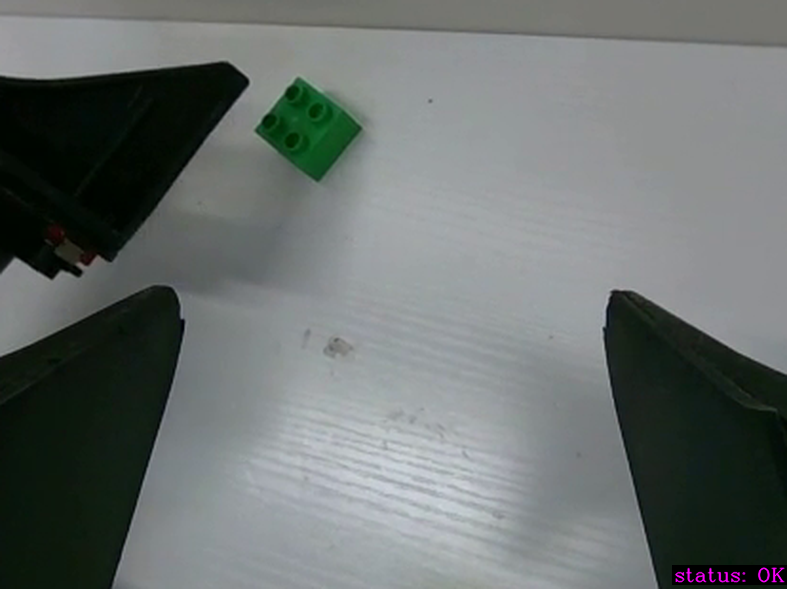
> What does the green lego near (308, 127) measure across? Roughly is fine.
about 37 mm
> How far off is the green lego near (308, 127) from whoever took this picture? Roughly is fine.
about 323 mm
